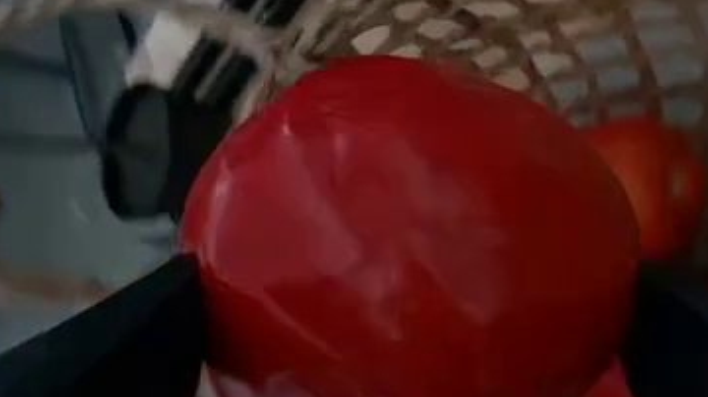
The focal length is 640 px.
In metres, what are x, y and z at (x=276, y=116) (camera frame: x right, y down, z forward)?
(-0.012, -0.013, 0.098)

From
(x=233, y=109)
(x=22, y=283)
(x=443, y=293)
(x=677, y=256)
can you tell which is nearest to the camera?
(x=443, y=293)

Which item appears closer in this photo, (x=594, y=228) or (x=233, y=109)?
(x=594, y=228)

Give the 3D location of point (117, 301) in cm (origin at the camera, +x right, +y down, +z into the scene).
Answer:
(-3.1, 1.4, 8.4)

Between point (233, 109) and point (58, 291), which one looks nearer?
point (58, 291)

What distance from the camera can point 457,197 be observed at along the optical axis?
0.086m

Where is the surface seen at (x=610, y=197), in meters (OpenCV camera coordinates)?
(0.039, 0.000, 0.096)

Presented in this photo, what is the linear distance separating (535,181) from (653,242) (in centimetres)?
20.9

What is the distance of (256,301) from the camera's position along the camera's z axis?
0.090 metres

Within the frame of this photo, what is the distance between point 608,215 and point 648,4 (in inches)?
7.98

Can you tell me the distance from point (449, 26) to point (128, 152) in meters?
0.394

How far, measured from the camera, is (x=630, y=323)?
9.7 cm

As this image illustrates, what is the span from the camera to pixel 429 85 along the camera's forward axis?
9.6 centimetres

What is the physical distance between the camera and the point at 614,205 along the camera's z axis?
3.76 inches

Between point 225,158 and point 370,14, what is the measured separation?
0.153 m

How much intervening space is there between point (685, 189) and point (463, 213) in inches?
8.94

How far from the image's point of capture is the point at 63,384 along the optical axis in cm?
6.3

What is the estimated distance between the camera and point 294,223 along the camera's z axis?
90mm

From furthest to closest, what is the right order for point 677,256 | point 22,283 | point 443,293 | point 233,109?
point 233,109, point 677,256, point 22,283, point 443,293

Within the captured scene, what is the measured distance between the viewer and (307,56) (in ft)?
0.809

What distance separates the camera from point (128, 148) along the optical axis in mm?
571

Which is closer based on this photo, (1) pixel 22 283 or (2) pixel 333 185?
(2) pixel 333 185

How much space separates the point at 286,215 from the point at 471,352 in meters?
0.032
